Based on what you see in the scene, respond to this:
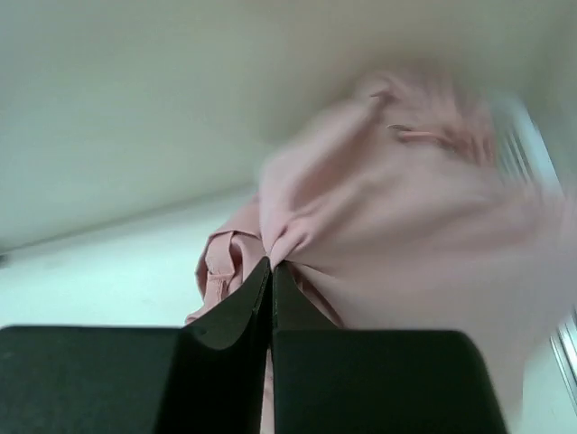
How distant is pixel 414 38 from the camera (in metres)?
0.365

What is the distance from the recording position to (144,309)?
0.646 meters

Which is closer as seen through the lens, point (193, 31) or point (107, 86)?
point (193, 31)

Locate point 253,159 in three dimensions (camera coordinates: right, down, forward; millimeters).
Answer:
(-54, -88, 546)

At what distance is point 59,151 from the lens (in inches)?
19.01

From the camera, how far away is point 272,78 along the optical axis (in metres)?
0.398

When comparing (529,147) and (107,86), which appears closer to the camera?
(107,86)

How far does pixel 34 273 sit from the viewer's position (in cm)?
76.5

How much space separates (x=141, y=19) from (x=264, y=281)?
31.3 centimetres

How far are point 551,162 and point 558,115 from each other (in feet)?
0.190

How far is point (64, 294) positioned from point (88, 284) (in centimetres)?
6.3

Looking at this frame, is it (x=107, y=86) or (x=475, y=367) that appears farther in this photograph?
(x=107, y=86)

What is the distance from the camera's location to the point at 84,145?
0.475 m

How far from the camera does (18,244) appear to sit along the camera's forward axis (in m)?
0.773

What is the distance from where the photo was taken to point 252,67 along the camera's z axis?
380 mm

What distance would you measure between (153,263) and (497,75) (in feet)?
2.053

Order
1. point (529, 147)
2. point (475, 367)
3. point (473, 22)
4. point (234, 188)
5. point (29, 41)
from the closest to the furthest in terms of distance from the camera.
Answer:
point (475, 367) → point (29, 41) → point (473, 22) → point (529, 147) → point (234, 188)

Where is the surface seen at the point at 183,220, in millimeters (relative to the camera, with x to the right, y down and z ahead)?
(-204, 6, 689)

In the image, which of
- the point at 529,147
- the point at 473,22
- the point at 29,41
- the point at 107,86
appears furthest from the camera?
the point at 529,147

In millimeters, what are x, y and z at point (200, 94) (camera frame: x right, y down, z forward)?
(-103, -142, 411)

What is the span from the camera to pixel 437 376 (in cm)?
3.0

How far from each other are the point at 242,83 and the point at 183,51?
72mm

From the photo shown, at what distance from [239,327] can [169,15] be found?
0.332 meters
